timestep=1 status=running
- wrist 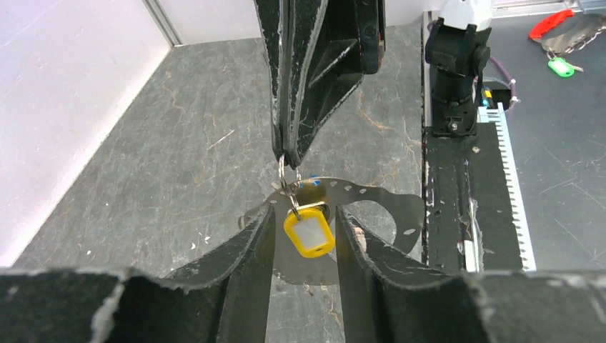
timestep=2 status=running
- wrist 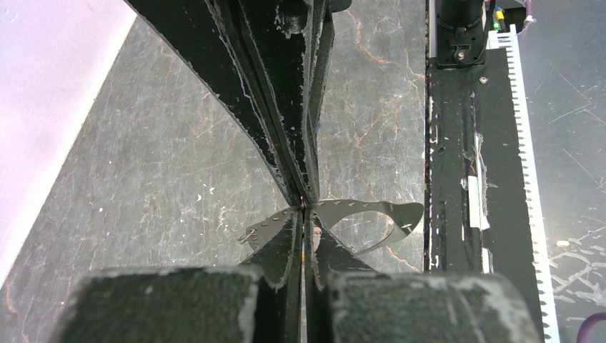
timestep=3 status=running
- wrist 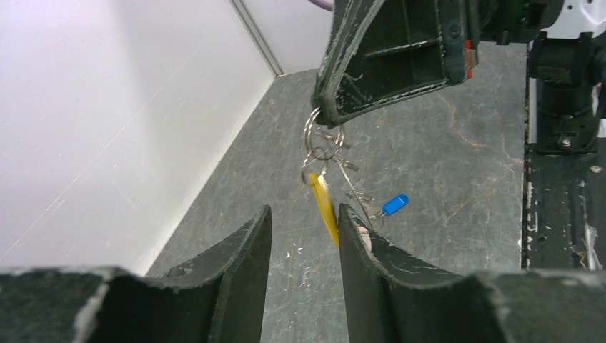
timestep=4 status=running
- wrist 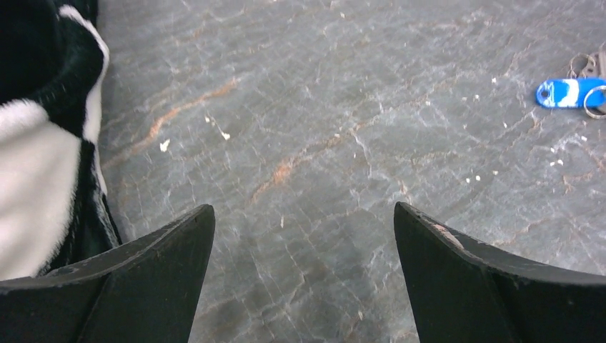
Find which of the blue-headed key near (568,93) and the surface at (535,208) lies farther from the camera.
blue-headed key near (568,93)

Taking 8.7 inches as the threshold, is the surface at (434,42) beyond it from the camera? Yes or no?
yes

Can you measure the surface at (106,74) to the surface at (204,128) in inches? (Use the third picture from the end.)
14.0

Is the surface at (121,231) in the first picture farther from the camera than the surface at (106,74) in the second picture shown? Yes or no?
no

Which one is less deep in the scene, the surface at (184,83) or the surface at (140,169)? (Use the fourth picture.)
surface at (140,169)

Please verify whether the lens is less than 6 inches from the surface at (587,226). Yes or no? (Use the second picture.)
no

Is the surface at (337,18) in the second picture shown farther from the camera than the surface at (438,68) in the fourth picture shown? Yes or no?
yes

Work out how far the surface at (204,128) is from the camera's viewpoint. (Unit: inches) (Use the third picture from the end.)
22.4

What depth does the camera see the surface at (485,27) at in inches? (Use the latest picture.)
11.4

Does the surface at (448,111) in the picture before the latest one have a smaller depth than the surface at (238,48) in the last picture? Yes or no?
no

